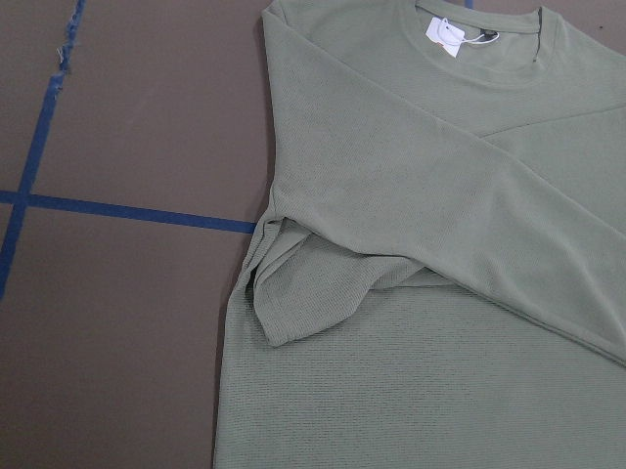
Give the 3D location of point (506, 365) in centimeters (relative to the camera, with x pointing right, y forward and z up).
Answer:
(16.9, 39.8, -11.3)

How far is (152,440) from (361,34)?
419 millimetres

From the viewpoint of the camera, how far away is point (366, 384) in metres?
0.37

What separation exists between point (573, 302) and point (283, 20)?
39.4cm

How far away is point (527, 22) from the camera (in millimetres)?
536

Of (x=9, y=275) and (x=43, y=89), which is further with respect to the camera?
(x=43, y=89)

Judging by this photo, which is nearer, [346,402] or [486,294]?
[346,402]

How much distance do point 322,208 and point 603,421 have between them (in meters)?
0.31

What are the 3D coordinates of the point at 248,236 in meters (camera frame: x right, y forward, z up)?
(-0.054, 0.381, 0.000)

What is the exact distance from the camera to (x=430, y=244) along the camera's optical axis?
41.1 cm

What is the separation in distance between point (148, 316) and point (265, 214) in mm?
121

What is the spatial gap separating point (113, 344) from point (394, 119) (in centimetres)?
31.9

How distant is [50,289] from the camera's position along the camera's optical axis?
335 millimetres

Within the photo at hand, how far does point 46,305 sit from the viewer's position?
332 millimetres

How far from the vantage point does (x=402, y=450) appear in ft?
1.17

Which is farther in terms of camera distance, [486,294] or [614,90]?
[614,90]

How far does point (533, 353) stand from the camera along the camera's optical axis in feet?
1.34

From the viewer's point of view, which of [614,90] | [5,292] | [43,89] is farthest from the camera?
[614,90]

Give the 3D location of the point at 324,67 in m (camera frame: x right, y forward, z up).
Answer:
(0.011, 0.450, 0.168)

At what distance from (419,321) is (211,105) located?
0.873 feet

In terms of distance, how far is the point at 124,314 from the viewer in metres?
0.34

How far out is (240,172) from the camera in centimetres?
39.6

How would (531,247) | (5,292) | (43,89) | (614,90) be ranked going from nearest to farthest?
(5,292)
(43,89)
(531,247)
(614,90)
